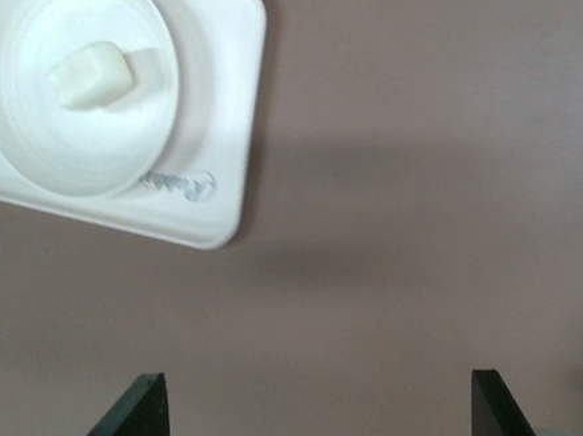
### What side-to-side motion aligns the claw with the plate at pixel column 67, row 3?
My estimate is 23.1 centimetres to the left.

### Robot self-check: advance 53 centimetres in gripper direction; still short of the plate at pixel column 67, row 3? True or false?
False.

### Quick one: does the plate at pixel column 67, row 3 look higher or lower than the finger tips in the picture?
The plate at pixel column 67, row 3 is higher in the picture.

